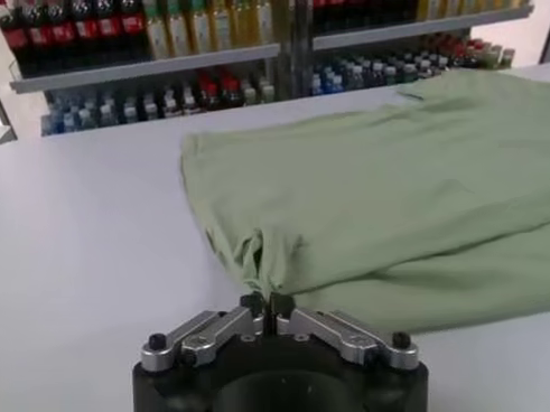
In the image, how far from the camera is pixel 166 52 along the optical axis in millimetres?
1205

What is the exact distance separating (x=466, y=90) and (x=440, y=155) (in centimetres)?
21.0

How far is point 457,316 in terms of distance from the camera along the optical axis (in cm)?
23.2

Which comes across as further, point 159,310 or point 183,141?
point 183,141

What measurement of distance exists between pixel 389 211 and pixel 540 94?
0.35 m

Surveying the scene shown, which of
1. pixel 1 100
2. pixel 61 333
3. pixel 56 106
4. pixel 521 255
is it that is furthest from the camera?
pixel 56 106

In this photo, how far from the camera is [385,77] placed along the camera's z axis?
57.00 inches

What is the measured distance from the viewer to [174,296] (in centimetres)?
25.5

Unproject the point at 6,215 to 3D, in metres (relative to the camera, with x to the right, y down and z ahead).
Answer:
(-0.268, 0.009, 0.344)

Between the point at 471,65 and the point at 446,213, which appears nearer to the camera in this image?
the point at 446,213

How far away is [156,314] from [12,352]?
9.2cm

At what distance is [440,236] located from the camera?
28.8 cm

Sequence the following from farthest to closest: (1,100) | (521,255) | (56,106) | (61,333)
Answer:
(56,106)
(1,100)
(521,255)
(61,333)

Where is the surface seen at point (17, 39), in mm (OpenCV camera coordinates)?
(-798, -516, 1080)

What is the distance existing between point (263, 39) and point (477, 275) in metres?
1.19

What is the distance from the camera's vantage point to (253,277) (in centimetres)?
26.8

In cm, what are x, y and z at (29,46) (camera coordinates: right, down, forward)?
(-77.1, -50.2, 109.9)

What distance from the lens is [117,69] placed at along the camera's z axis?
1.15 m

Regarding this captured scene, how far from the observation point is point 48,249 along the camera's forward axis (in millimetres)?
301

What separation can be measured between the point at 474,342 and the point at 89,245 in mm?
290

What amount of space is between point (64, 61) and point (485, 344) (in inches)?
53.00

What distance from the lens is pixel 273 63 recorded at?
1.46 meters

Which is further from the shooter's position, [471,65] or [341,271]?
[471,65]
